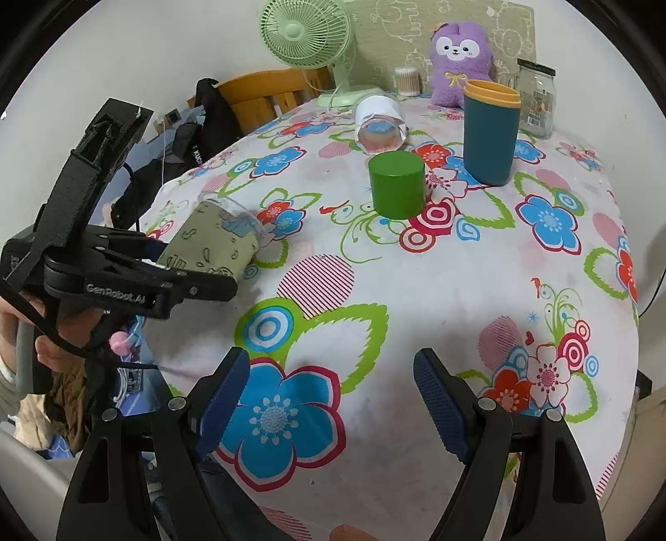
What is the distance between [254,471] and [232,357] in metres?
0.086

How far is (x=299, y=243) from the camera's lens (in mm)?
229

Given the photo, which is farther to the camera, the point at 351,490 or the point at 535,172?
the point at 535,172

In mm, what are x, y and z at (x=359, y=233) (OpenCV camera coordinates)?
(24, -44, 219)

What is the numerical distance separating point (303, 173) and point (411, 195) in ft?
0.534

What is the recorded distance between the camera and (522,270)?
16.1 cm

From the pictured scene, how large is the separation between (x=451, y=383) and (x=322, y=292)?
12.4 cm

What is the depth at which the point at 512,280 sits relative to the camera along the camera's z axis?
0.519 ft

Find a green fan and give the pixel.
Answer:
[309, 37]

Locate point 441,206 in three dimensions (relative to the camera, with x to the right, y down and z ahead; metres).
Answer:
(0.104, -0.074, 0.219)

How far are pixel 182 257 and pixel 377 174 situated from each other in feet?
0.544

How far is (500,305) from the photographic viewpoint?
5.91 inches

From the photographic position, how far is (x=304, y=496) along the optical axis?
109 mm

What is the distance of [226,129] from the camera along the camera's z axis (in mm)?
895

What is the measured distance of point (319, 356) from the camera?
16.2cm

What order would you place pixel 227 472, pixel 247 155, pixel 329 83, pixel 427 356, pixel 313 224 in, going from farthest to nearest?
pixel 329 83 → pixel 247 155 → pixel 313 224 → pixel 227 472 → pixel 427 356

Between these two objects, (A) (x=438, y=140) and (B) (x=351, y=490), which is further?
(A) (x=438, y=140)

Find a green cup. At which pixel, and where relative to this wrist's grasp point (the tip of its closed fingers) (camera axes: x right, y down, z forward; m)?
[397,183], offset (0.052, -0.118, 0.063)

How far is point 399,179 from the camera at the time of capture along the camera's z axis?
0.189m

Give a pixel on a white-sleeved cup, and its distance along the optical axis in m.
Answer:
(380, 125), 0.265 m
